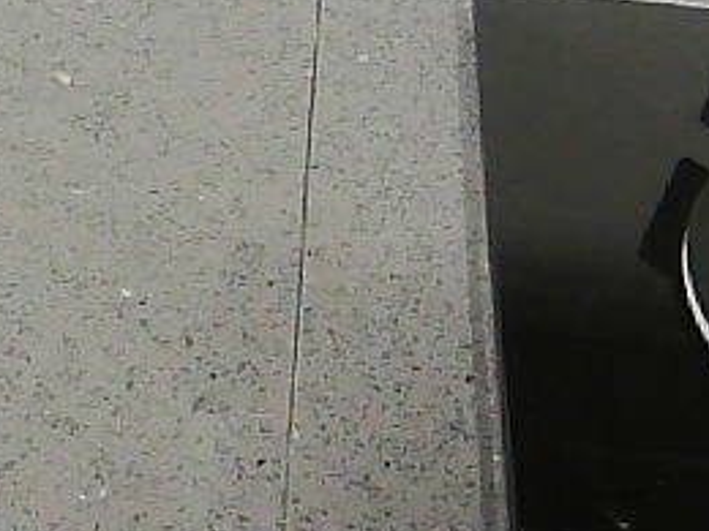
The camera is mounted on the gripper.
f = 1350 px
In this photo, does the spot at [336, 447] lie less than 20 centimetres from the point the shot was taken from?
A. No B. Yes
A
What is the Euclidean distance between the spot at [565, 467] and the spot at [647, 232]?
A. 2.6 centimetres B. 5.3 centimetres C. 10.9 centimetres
C
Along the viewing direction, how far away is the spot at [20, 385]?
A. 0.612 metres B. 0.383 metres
B
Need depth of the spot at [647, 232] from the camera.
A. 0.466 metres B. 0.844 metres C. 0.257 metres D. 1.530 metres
A
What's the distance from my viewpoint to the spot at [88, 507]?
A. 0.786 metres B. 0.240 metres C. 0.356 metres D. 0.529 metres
C
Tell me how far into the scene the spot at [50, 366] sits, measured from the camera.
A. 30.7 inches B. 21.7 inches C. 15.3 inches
C
